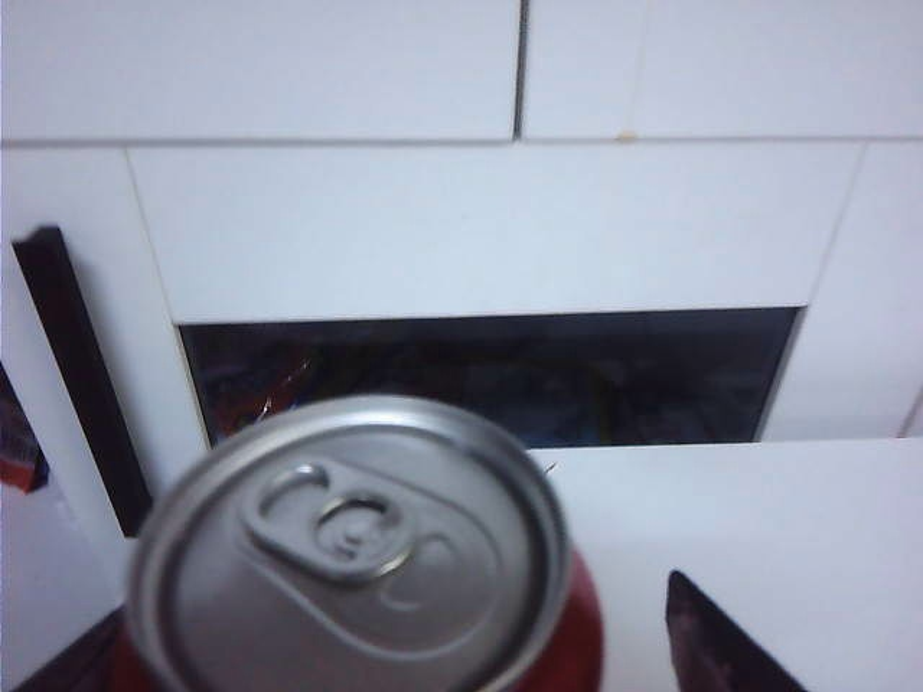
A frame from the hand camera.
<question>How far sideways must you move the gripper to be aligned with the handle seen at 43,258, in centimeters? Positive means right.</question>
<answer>-13.7</answer>
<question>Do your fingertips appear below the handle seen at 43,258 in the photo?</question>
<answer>yes</answer>
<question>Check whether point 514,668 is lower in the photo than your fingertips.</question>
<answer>yes</answer>
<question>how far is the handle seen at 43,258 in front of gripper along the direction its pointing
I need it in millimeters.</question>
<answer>139</answer>
